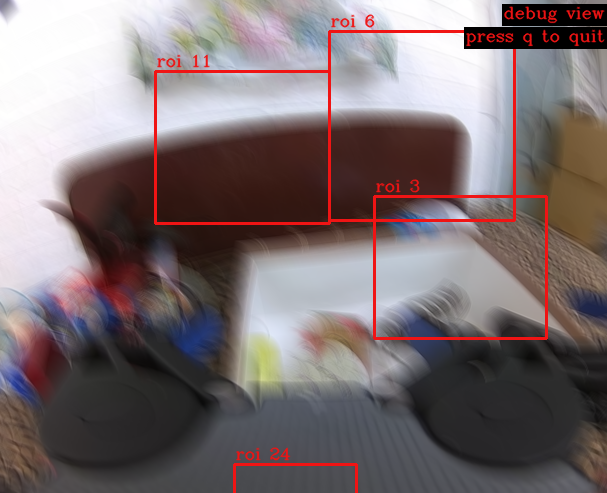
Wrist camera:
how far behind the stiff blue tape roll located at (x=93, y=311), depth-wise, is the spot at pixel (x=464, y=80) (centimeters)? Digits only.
34.1

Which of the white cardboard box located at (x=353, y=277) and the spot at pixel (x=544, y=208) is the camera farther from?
spot at pixel (x=544, y=208)

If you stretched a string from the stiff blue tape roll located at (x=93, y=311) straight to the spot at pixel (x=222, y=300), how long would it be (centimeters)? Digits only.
20.2

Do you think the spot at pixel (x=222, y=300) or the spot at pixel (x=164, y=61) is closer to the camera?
spot at pixel (x=164, y=61)

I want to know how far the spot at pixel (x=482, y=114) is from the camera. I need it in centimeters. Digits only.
67.5

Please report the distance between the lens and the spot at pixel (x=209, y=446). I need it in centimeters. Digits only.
4.1

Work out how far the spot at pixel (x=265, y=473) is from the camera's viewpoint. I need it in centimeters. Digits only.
3.6

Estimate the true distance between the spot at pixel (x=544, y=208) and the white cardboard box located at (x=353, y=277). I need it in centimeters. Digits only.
121.9

